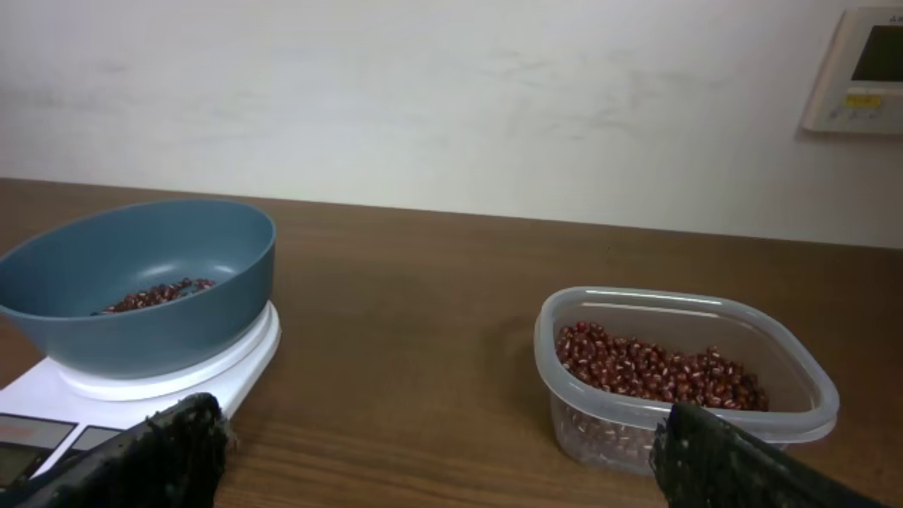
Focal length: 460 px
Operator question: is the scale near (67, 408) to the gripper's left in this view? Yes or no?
Yes.
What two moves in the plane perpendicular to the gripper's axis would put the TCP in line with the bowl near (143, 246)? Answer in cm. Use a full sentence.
The sideways and vertical offset from the gripper's axis to the bowl near (143, 246) is 25.3 cm left and 7.9 cm down.
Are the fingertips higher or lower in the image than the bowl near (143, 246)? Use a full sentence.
In the image, the fingertips appear lower than the bowl near (143, 246).
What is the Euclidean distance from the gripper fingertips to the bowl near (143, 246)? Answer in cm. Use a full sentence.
Right now, the bowl near (143, 246) is 37.9 cm from the gripper tips.
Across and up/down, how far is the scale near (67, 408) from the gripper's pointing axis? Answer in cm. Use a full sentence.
Aligning the claw with the scale near (67, 408) in the end effector's frame takes 24.4 cm left and 13.9 cm down.
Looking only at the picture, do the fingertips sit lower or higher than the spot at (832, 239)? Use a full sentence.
In the picture, the fingertips appear lower than the spot at (832, 239).
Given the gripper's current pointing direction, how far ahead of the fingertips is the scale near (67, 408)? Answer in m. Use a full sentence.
Along the tool axis, the scale near (67, 408) sits beyond the tool tip by 0.148 m.
